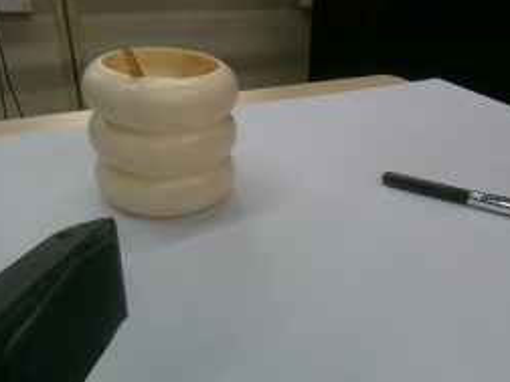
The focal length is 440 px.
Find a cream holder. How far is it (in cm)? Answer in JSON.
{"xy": [160, 130], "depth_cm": 27.2}
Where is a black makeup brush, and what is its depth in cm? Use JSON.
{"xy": [474, 199], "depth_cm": 36.5}
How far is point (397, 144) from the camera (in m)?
0.467
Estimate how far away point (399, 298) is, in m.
0.266
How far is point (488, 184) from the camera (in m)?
0.408
